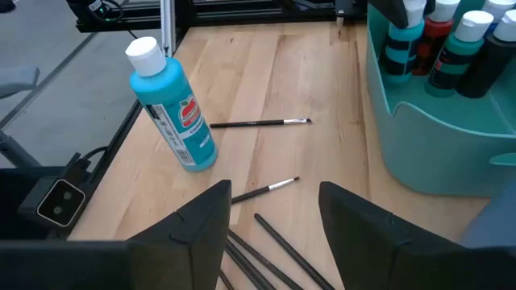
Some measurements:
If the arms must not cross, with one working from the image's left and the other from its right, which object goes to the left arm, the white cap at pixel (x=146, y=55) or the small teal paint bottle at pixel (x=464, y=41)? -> the white cap
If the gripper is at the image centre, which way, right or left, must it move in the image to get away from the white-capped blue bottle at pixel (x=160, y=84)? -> right
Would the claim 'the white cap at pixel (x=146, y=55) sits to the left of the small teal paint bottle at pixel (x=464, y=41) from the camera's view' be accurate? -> yes
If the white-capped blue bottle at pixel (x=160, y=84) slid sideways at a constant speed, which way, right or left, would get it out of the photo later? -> right
